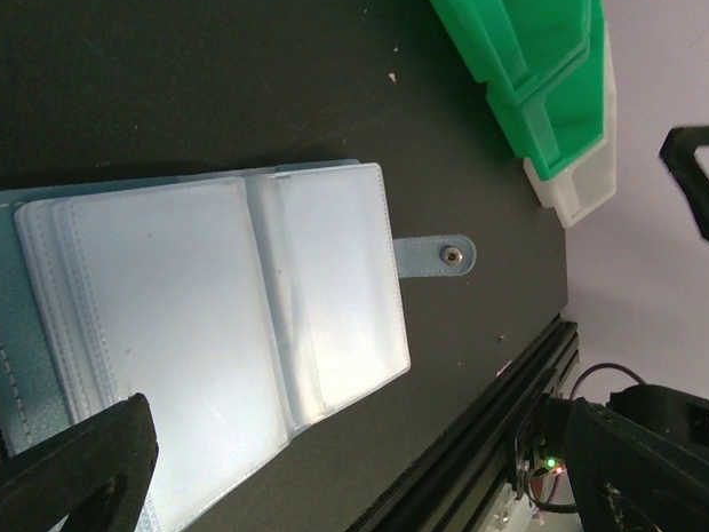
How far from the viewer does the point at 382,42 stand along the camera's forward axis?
0.24 m

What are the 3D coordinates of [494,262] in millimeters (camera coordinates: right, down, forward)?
(121, -3, 387)

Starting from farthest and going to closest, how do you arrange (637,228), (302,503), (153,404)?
(637,228)
(302,503)
(153,404)

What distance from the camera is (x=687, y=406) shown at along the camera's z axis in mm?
396

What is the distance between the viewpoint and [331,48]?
20.6 centimetres

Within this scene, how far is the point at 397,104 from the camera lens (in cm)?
25.4

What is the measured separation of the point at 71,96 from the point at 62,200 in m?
0.03

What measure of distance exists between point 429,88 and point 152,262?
0.23 meters

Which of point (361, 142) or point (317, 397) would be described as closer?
point (317, 397)

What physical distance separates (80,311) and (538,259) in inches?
19.40

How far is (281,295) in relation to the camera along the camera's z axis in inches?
6.20

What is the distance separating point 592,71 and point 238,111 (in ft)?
1.35

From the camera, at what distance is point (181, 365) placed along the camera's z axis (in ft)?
0.41

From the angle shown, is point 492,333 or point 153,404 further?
point 492,333

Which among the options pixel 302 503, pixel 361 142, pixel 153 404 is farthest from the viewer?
pixel 361 142

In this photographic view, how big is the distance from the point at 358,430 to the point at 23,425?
0.14 metres

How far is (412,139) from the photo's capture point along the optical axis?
0.27 meters

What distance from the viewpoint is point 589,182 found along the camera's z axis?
0.51 meters

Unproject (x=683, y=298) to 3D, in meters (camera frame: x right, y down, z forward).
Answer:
(0.484, 0.047, 0.650)

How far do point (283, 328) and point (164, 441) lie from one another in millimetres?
52

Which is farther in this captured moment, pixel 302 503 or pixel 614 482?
pixel 302 503

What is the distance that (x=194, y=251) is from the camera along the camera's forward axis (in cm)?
13.1

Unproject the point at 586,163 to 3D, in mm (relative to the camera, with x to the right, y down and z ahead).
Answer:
(267, -119, 515)
